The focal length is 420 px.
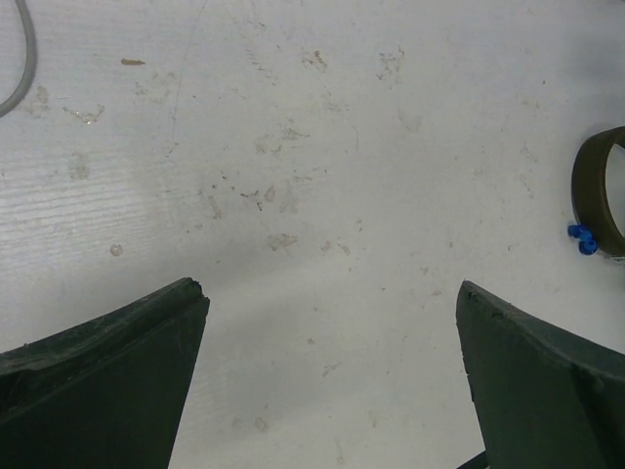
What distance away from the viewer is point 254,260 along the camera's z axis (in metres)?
0.284

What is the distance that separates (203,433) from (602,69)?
569 mm

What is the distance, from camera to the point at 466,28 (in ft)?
1.248

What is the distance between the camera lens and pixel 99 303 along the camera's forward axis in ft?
0.797

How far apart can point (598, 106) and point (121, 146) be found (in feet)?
1.677

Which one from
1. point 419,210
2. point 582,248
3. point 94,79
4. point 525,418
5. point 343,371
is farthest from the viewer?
point 582,248

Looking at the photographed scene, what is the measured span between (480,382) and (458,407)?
0.281m

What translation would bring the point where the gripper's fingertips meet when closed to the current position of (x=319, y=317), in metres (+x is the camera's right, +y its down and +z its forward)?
(0.001, 0.041, 0.155)

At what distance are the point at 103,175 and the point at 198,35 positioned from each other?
0.350 ft

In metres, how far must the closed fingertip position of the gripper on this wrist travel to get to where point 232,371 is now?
0.154

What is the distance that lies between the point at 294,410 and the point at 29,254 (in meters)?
0.187

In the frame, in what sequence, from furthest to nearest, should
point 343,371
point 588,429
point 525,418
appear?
point 343,371
point 525,418
point 588,429

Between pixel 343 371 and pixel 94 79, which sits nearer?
pixel 94 79

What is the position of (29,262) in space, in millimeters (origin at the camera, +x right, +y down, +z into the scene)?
(-148, 15, 230)

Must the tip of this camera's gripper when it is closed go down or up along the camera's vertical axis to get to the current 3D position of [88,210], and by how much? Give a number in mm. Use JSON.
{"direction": "up", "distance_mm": 32}

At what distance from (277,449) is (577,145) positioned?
0.439 m

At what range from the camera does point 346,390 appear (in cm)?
31.2

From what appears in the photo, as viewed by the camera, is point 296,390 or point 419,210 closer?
point 296,390

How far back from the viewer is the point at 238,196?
0.920ft

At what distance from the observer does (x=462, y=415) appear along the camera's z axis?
36.3cm

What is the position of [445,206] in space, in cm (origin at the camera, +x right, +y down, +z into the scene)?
(11.7, -2.4, 36.2)

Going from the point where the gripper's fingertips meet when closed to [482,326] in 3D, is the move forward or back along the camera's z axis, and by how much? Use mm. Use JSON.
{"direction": "back", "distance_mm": 34}

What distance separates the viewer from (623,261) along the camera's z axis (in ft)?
1.475

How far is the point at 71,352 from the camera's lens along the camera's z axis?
0.085m

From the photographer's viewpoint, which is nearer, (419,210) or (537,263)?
(419,210)

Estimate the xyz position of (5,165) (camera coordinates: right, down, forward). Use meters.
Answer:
(-0.157, -0.035, 0.227)

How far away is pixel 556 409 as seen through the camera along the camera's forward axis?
0.074 meters
